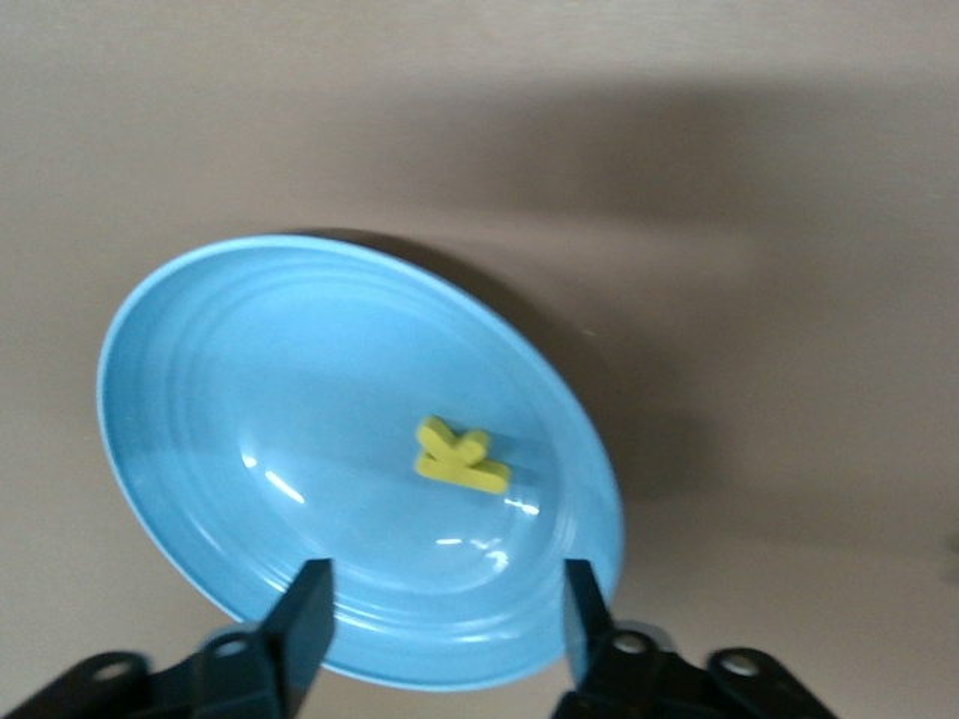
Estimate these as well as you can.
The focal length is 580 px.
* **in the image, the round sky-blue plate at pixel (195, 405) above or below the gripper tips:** Above.
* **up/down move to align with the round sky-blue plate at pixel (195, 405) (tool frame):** Up: 0.042 m.
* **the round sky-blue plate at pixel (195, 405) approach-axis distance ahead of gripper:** 0.063 m.
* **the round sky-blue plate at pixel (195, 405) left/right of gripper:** Left.
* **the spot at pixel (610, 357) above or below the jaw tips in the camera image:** Above.
